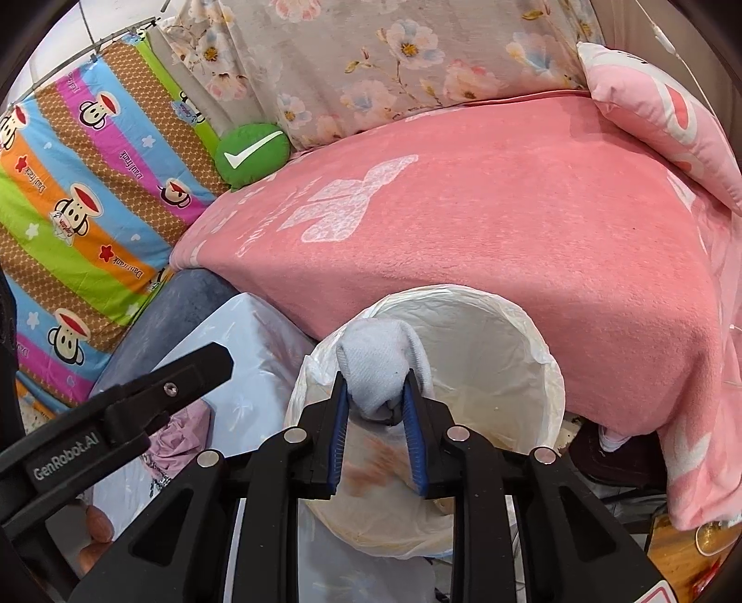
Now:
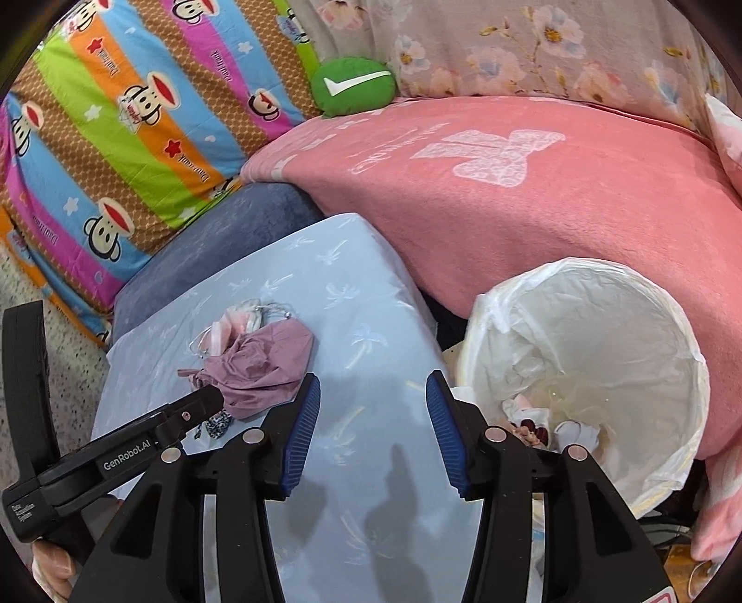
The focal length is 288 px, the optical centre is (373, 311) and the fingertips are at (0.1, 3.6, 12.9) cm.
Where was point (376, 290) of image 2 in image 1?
[250, 364]
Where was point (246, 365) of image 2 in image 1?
[170, 439]
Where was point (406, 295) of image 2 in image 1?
[271, 363]
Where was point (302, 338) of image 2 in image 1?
[200, 413]
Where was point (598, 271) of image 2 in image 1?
[421, 299]
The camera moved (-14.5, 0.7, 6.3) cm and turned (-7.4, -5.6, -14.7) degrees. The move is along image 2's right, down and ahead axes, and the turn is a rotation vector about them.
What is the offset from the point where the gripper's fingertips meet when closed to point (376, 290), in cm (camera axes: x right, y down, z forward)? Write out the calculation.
Same point in image 1: (250, 364)
Lens distortion: too large to triangulate
Depth ~ 32.4 cm
Right of the camera = (x - centre x) * depth / focal length = (376 - 373) * 32.4 / 288 = 0.3 cm
Down from the camera = (y - centre y) * depth / focal length = (290 - 311) * 32.4 / 288 = -2.4 cm
From the fingertips = (right, down, depth) - fingertips = (0.3, -2.4, 32.4) - (0.1, 3.6, 12.9) = (0.2, -6.0, 19.5) cm
If I closed now, would that point be between the fingertips? no
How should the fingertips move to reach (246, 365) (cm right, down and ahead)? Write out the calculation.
Same point in image 1: (170, 439)
Lens distortion: too large to triangulate
Depth ~ 26.8 cm
Right of the camera ~ -12.8 cm
Down from the camera ~ 5.4 cm
From the fingertips = (right, down, depth) - fingertips = (-12.8, 5.4, 26.8) - (0.1, 3.6, 12.9) = (-12.9, 1.8, 13.9) cm
If I closed now, would that point be between the fingertips? no
